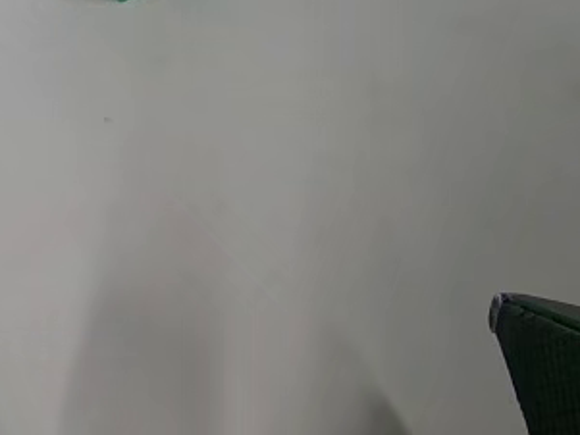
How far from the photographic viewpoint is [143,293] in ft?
0.49

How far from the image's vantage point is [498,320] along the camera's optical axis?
0.11 m

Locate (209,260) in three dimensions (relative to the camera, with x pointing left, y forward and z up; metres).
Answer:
(0.017, 0.155, -0.009)

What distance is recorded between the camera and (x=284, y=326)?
0.476 ft

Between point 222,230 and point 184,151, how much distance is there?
2.5cm

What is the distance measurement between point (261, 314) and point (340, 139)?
5.1 centimetres

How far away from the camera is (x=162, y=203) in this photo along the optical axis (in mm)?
165

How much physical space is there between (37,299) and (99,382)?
0.02m

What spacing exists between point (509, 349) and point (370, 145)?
83 mm

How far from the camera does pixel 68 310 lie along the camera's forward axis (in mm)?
146

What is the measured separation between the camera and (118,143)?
17.7 cm

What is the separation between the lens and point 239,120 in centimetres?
18.2

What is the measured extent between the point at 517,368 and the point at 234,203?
0.08 metres

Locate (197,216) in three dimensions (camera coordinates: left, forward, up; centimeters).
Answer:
(2.0, 16.3, 0.0)

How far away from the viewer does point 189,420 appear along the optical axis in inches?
5.20

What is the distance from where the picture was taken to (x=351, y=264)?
0.508ft

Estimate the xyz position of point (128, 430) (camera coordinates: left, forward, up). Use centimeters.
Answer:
(2.9, 13.0, -3.8)
